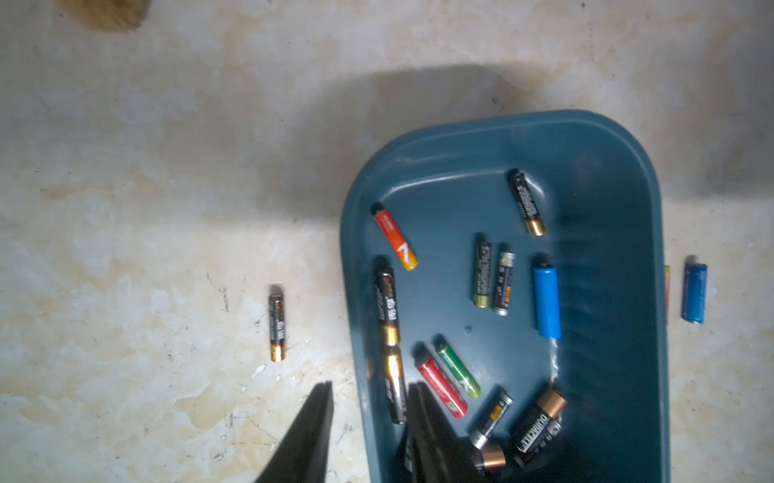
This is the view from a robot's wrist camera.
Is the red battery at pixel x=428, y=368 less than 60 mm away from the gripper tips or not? No
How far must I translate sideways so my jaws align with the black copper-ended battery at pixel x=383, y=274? Right by 4 mm
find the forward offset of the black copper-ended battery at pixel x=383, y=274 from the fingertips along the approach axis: 92 mm
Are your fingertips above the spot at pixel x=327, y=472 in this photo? Yes
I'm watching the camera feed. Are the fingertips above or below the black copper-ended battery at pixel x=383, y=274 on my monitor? Below
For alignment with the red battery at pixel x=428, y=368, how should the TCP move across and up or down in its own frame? Right by 36 mm; down by 71 mm
